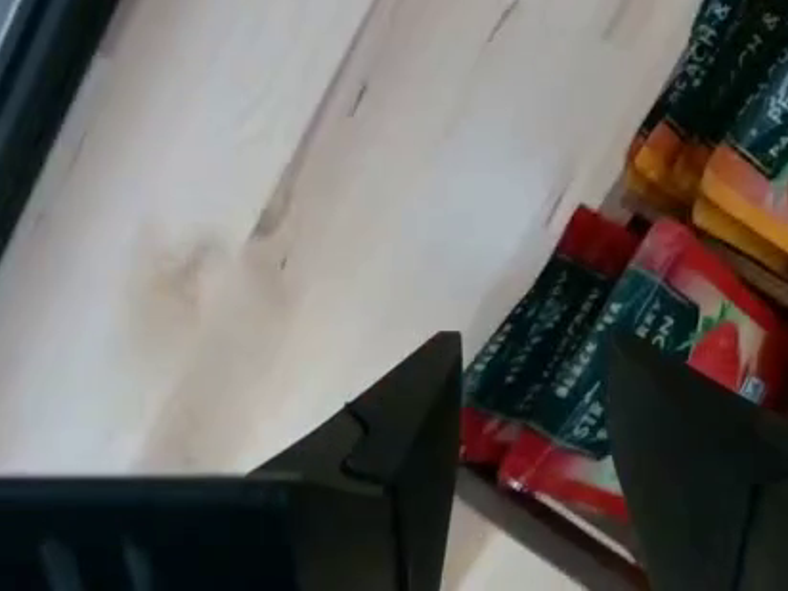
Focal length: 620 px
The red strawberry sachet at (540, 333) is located 3 centimeters from the end effector's fingertips.
